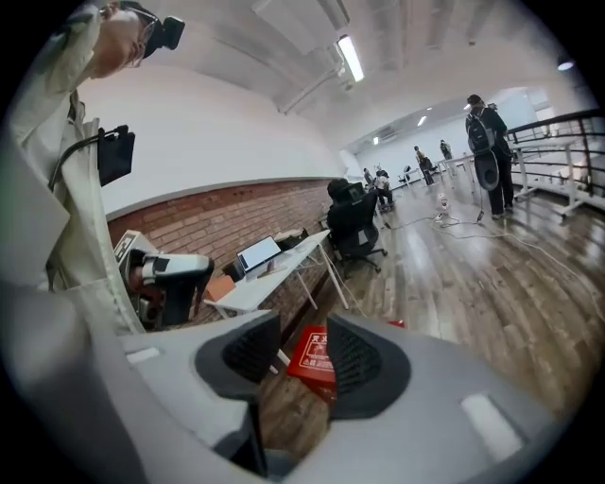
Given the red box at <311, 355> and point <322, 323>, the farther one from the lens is point <322, 323>.
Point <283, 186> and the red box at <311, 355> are 181.8 cm apart.
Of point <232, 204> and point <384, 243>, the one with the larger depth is point <384, 243>.
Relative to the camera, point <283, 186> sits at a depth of 181.4 cm.
